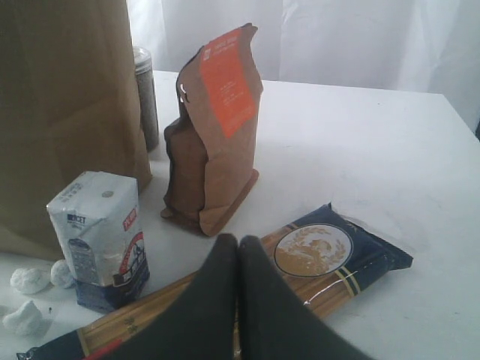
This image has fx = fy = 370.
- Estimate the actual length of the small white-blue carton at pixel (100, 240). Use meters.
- 0.105 metres.
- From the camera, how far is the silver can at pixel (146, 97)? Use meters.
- 0.469 metres.
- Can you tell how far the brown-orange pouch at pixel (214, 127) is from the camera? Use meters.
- 0.319 metres.
